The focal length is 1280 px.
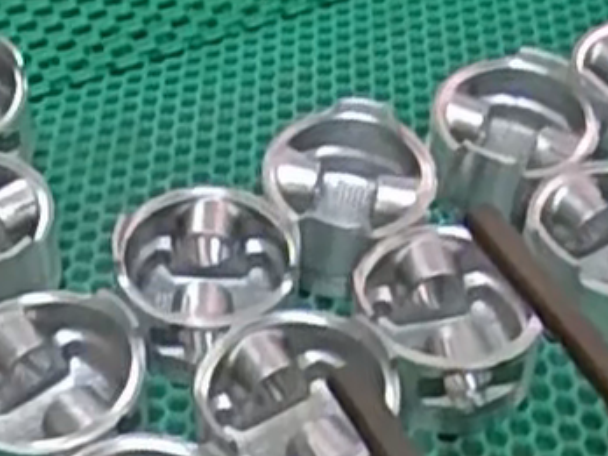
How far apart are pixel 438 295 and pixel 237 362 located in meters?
0.11

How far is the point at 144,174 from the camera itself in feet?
2.15

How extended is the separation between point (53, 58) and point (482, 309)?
0.28 meters

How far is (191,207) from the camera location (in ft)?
1.90

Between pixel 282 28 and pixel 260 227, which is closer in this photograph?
pixel 260 227

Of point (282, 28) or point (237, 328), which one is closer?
point (237, 328)

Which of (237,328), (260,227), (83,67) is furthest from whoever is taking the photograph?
(83,67)

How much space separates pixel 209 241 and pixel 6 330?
0.10 metres

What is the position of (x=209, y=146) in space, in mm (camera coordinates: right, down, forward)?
(-50, -43, 673)

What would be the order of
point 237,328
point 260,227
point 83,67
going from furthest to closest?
point 83,67 → point 260,227 → point 237,328

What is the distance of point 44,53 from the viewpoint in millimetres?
715

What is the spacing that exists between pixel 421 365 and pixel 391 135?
5.54 inches

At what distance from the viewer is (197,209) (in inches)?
22.72

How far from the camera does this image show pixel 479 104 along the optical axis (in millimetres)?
639

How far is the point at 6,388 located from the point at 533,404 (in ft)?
0.75

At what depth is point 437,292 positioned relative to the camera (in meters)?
0.58

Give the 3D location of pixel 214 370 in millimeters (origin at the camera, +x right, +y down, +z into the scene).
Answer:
(-37, 59, 529)

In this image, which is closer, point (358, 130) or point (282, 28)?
point (358, 130)

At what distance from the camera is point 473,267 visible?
590 millimetres

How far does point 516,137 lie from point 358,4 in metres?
0.15

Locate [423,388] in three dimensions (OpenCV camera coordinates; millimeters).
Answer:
(49, 66, 539)

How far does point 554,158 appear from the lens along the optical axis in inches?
24.62

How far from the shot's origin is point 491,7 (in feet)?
2.55
